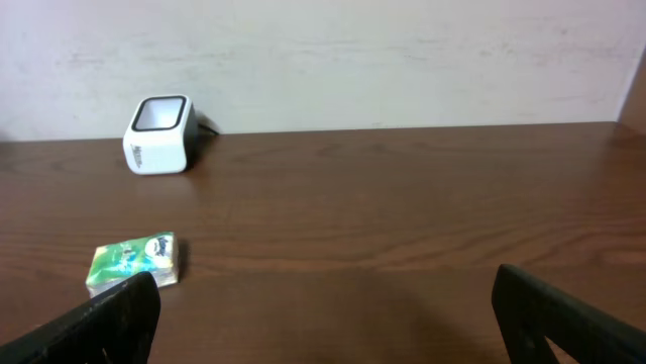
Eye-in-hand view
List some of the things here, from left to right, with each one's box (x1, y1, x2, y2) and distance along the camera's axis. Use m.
- green tissue pack: [86, 232, 179, 297]; 0.288 m
- white electronic device: [123, 95, 198, 175]; 0.465 m

